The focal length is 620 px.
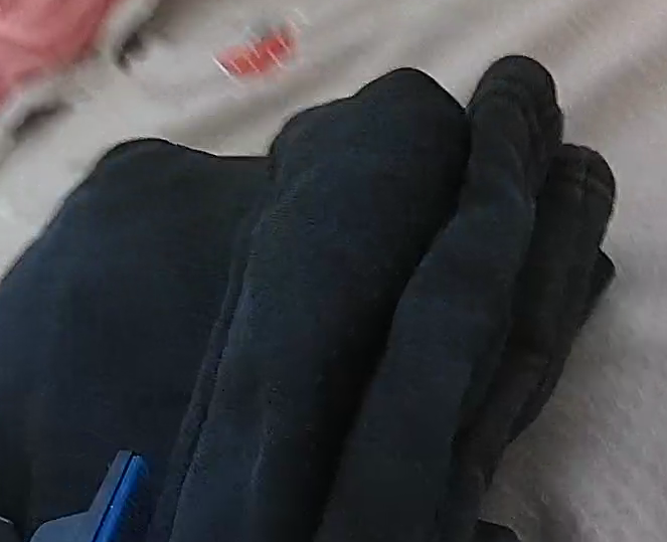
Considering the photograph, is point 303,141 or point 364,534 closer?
point 364,534

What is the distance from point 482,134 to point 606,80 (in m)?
0.095

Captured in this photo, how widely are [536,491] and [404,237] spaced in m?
0.070

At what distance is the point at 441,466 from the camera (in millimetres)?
86

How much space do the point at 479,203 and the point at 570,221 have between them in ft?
0.084

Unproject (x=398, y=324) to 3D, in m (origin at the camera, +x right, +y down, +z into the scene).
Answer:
(0.011, 0.009, 0.100)

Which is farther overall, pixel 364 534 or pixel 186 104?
pixel 186 104

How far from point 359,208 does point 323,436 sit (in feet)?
0.135

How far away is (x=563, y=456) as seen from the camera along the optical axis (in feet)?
0.434

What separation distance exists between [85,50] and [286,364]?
517 mm

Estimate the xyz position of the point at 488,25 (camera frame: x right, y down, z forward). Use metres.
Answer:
(0.064, -0.100, 0.233)

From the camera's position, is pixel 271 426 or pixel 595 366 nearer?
pixel 271 426

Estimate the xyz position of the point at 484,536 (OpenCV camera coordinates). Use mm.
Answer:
(27, 45, 97)

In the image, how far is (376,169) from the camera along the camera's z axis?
11.4 cm

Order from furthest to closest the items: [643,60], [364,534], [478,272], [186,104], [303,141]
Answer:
[186,104], [643,60], [303,141], [478,272], [364,534]

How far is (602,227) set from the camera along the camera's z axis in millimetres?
126

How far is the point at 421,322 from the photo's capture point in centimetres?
9.9

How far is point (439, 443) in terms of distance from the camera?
8.8 cm

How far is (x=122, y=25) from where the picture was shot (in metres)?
0.467

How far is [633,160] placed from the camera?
0.534 ft

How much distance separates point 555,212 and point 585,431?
0.170 ft

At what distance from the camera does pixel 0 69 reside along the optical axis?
1.847ft

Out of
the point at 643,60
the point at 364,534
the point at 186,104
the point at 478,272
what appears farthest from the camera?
the point at 186,104
